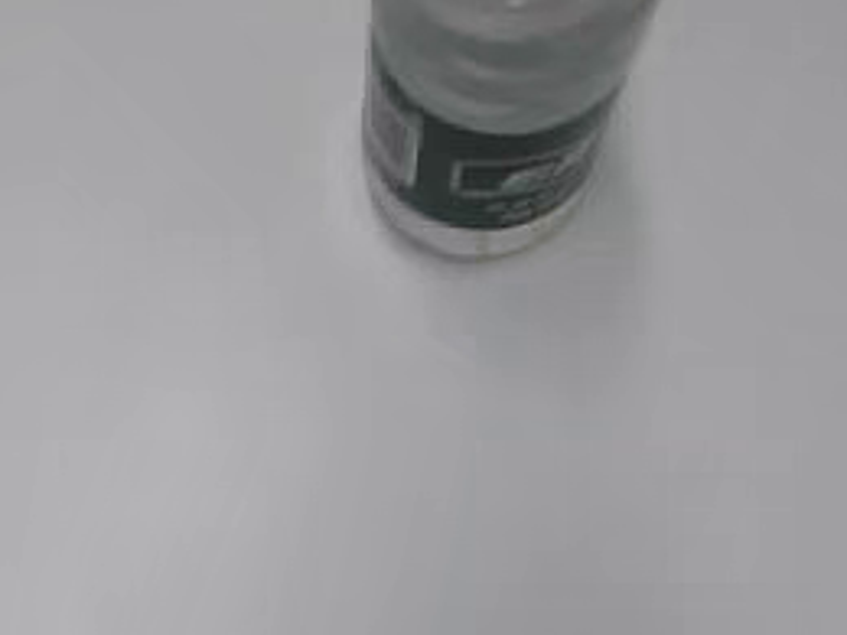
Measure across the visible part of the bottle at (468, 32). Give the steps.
Physical size ≈ 5.3 cm
Opposite edges: (373, 28), (640, 41)
Size in the image = √((640 − 373)² + (41 − 28)²) = 267 px
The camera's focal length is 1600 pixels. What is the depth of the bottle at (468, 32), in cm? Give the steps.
Depth = focal length × physical size ÷ size in the image = 1600 × 5.3 ÷ 267 = 31.8 cm
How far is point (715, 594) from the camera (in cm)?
39.6
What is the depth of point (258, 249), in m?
0.42
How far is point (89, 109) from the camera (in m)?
0.42
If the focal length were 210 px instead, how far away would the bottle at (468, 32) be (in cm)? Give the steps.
Depth = focal length × physical size ÷ size in the image = 210 × 5.3 ÷ 267 = 4.2 cm
